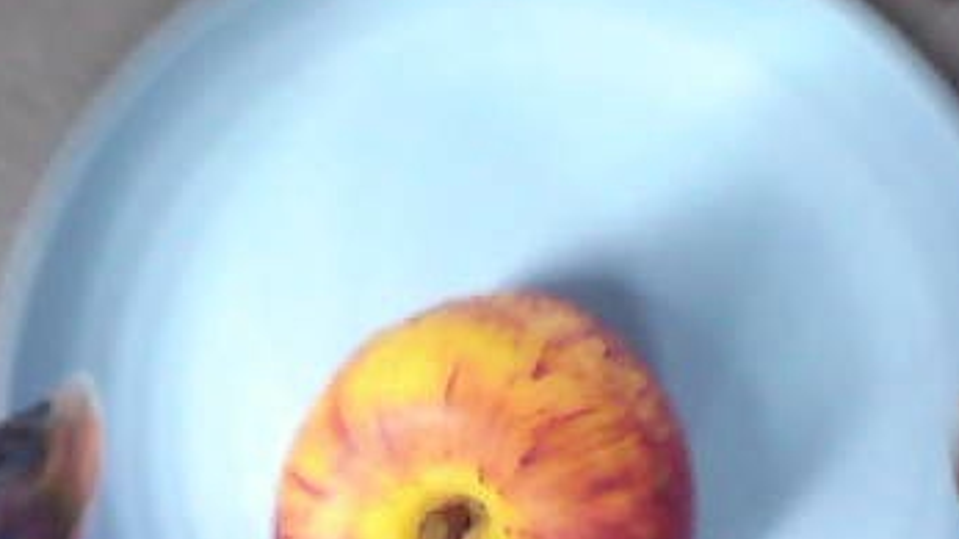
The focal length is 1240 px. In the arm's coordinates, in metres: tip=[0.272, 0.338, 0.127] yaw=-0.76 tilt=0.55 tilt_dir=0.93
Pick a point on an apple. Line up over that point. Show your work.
Apple: at (487, 482)
Spot straight below the gripper: (555, 416)
Error right in the image ≈ -0.009 m
Error up in the image ≈ -0.010 m
Image right, in the arm's axes = (cos(yaw), sin(yaw)) = (cos(-0.76), sin(-0.76)) = (0.725, -0.689)
Image up, in the arm's axes = (-sin(yaw), cos(yaw)) = (0.689, 0.725)
Move = error right × image right + error up × image up = -0.009 × (0.725, -0.689) + (-0.010) × (0.689, 0.725) = (-0.013, -0.001) m
Goal = tip + move = (0.272, 0.338) + (-0.013, -0.001) = (0.259, 0.337) m
Length of the move = √((-0.013)² + (-0.001)²) = 0.013 m
Lined up before moving (within 0.02 m)? 0.013 < 0.02, so yes
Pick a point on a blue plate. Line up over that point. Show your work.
Blue plate: at (590, 95)
Spot straight below the gripper: (555, 416)
Error right in the image ≈ 0.004 m
Error up in the image ≈ 0.063 m
Image right, in the arm's axes = (cos(yaw), sin(yaw)) = (cos(-0.76), sin(-0.76)) = (0.725, -0.689)
Image up, in the arm's axes = (-sin(yaw), cos(yaw)) = (0.689, 0.725)
Move = error right × image right + error up × image up = 0.004 × (0.725, -0.689) + 0.063 × (0.689, 0.725) = (0.046, 0.043) m
Goal = tip + move = (0.272, 0.338) + (0.046, 0.043) = (0.318, 0.381) m
Length of the move = √(0.046² + 0.043²) = 0.063 m
Lined up before moving (within 0.02 m)? 0.063 ≥ 0.02, so no
